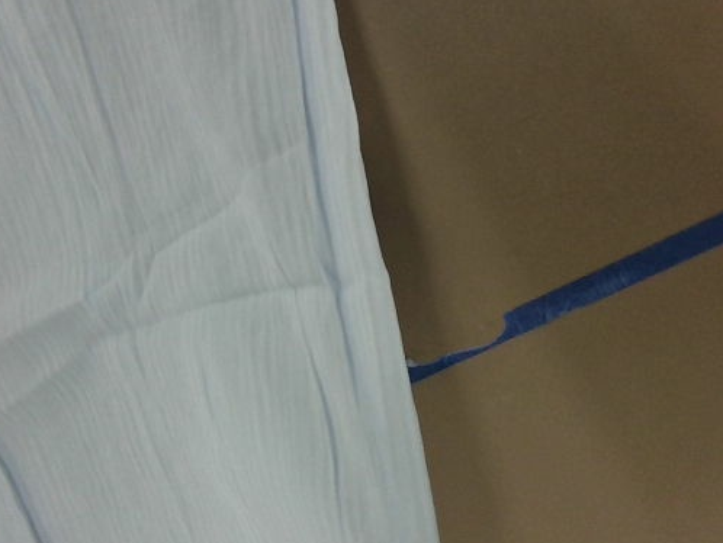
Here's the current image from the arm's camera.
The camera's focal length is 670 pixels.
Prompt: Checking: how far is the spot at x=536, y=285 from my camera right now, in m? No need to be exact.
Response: 0.25 meters

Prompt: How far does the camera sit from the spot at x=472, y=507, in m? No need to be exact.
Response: 0.26 meters

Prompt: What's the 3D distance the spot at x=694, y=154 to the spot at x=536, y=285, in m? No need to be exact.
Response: 0.07 meters

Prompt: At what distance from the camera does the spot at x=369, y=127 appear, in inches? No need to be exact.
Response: 10 inches

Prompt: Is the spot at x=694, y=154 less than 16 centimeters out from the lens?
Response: no

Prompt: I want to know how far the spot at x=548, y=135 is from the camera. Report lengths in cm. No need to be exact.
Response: 24 centimeters

